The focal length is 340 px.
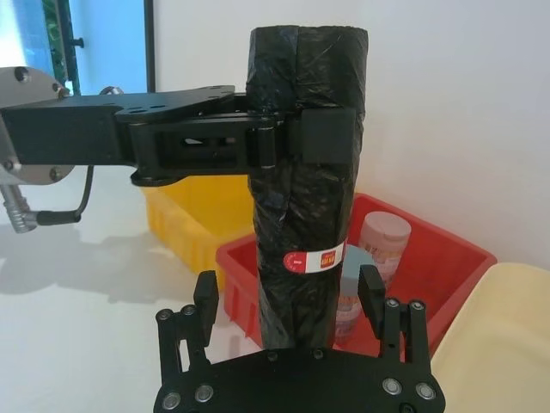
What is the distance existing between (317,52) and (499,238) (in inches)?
15.60

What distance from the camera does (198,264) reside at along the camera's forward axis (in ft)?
1.161

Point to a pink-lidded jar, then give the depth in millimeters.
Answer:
[381,241], 342 millimeters

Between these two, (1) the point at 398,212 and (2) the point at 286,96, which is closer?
(2) the point at 286,96

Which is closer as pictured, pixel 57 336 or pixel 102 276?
pixel 57 336

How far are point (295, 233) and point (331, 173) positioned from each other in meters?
0.028

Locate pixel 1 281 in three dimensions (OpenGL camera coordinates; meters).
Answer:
(-0.273, -0.075, -0.332)

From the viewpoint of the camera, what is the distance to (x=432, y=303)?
37.1 cm

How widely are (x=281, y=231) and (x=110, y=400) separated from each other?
0.220 m

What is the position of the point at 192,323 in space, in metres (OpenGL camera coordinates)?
(-0.036, -0.050, -0.143)

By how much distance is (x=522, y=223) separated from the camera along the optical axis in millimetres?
377

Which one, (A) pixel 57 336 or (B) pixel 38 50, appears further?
(B) pixel 38 50

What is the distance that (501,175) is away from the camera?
380 millimetres

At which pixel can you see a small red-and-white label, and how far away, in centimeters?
(314, 258), 13.5 centimeters

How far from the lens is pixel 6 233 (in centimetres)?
39.0

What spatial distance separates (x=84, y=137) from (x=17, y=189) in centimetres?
8.4

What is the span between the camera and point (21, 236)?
390mm

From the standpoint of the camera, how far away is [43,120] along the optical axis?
0.135m

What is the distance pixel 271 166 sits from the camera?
0.110 m
